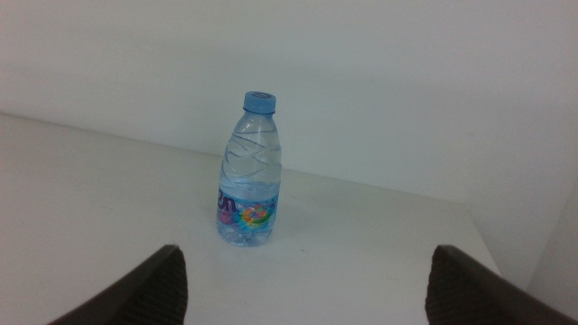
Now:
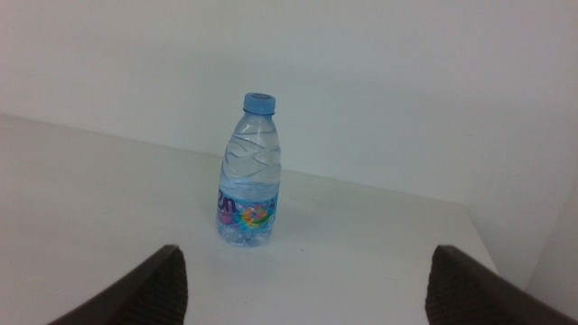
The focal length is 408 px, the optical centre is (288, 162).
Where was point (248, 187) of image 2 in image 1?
[249, 186]
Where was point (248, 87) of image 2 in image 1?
[248, 84]
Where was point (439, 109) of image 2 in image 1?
[440, 108]
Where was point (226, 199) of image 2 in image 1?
[226, 199]
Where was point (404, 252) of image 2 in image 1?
[405, 252]
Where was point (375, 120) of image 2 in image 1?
[376, 119]
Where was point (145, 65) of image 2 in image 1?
[145, 63]
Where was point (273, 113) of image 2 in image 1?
[273, 112]
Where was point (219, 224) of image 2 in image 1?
[219, 224]
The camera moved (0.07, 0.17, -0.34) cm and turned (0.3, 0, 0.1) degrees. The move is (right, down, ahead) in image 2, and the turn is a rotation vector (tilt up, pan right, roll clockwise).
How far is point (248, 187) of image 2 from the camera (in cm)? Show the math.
Same point in image 1: (249, 186)
Lens distortion: small
Corrected for the turn = (249, 186) rotated by (-0.3, 0, -0.1) degrees = (249, 188)
Disparity in x = 249 - 248 = 1 px, too small to triangulate
Depth by eye ≈ 42.2 cm
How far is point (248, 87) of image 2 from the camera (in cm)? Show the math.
Same point in image 1: (248, 84)
Lens distortion: small
Corrected for the turn = (248, 84) rotated by (-0.3, 0, -0.1) degrees = (248, 86)
Disparity in y = 86 - 87 = -1 px, too small to triangulate
Depth by eye ≈ 64.2 cm
